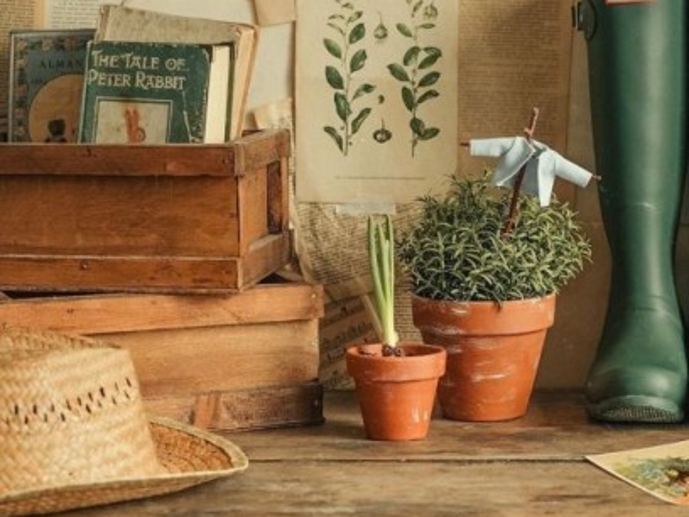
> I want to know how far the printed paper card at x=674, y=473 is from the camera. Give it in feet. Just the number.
5.9
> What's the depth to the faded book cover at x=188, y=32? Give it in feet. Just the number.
6.5
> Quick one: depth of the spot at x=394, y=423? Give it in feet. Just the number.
6.2
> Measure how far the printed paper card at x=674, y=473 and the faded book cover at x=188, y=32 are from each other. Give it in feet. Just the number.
1.9
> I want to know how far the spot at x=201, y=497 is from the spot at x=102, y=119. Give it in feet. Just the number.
1.2
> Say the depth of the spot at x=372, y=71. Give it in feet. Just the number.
6.9
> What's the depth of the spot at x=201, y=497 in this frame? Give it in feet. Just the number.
5.7
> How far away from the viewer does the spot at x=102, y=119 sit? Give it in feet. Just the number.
6.4
